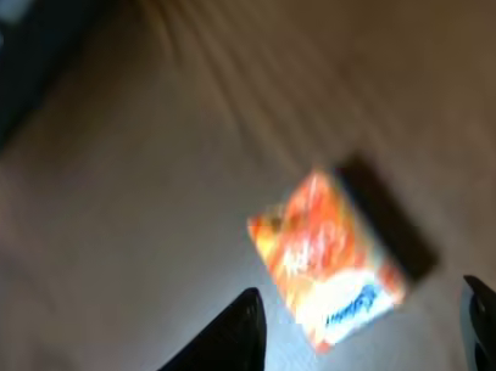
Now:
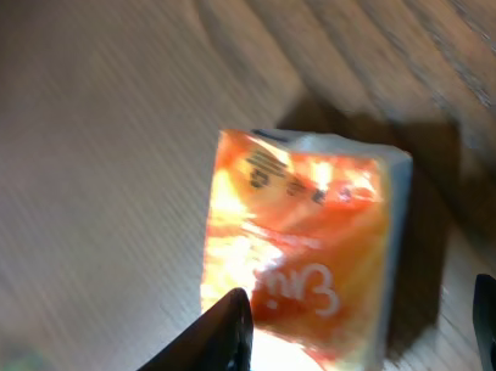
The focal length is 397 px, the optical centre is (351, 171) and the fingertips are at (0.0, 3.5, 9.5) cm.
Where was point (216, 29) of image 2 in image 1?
[246, 129]
